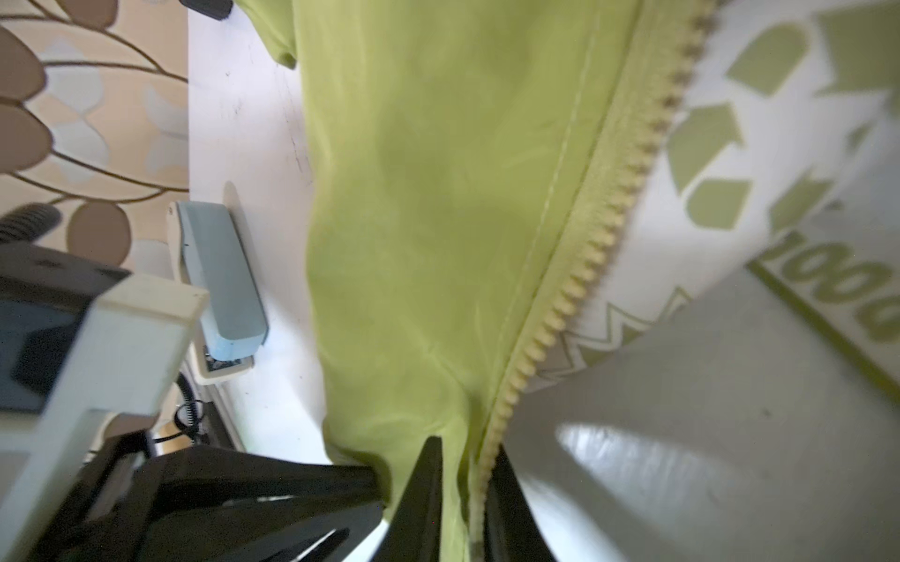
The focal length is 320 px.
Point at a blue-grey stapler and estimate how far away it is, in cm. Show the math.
Position in the image: (220, 283)
Opposite edges: (205, 201), (233, 376)
Size in pixels = √((233 − 205)² + (376 − 201)²) = 177 px
Real size ≈ 14.7 cm
Distance from the camera = focal length × real size / size in pixels = 320 × 14.7 / 177 = 26.6 cm
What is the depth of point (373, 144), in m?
0.090
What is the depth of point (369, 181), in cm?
9.5
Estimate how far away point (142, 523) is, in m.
0.103
